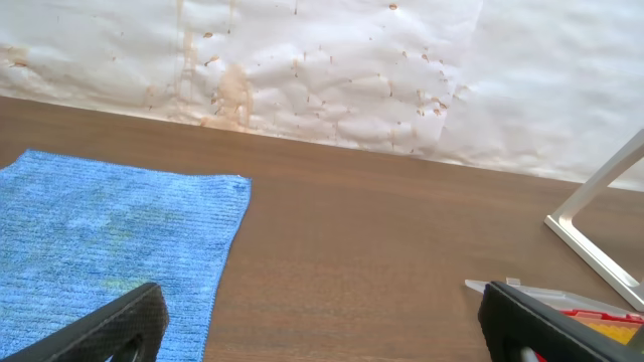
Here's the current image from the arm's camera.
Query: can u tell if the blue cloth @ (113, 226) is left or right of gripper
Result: left
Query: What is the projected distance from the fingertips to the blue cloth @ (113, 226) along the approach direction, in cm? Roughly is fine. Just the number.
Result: 20
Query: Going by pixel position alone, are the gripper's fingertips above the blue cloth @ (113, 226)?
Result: no
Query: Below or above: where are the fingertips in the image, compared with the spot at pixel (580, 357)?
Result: above
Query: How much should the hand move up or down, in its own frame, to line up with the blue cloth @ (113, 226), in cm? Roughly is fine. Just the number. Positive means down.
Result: 12
